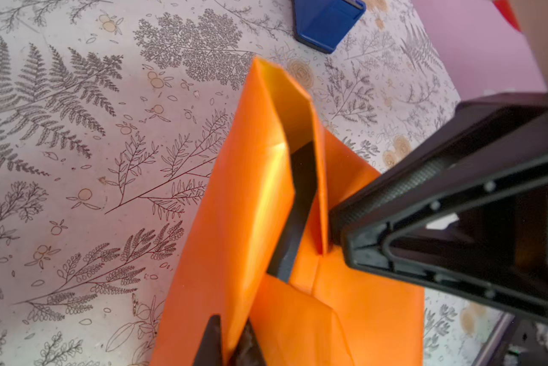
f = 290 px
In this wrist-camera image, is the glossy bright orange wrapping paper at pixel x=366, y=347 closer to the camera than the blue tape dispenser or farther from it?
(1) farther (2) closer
2

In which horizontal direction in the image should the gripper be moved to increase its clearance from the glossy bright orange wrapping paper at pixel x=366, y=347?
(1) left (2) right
1

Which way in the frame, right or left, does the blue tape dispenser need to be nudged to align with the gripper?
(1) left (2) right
1

